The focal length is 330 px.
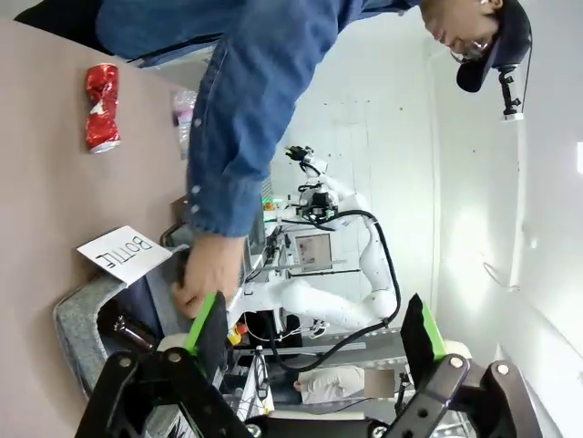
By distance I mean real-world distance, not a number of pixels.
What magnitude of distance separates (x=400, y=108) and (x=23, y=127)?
3.755 metres

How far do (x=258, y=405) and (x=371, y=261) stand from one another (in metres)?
0.837

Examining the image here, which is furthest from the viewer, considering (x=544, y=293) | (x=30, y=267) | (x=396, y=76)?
(x=396, y=76)

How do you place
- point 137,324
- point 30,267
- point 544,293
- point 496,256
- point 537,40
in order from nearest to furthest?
point 30,267
point 137,324
point 537,40
point 544,293
point 496,256

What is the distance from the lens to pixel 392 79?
3.415 m

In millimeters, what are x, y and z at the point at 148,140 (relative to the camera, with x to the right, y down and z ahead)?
(-291, -168, 614)

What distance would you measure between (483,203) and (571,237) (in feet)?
3.673

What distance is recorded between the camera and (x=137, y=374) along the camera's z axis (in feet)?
0.299

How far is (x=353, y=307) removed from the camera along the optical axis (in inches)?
45.93

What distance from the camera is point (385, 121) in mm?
3554

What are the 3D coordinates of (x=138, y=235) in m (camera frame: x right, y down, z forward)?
(-0.247, 0.019, 0.493)

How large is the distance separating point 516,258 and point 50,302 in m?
3.105

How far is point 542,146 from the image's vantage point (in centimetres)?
198.2

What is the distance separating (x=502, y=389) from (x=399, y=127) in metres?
3.833

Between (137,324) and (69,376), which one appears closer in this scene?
(69,376)

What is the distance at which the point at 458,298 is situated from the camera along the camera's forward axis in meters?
3.383

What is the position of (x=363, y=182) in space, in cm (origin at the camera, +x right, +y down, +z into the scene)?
(83.0, -48.5, 375.9)

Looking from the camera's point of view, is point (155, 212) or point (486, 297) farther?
point (486, 297)

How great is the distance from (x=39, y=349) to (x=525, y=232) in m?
3.019

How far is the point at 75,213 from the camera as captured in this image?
0.394m

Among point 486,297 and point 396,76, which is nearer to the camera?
point 486,297

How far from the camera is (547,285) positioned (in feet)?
6.687

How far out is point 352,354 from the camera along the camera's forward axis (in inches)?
148.71
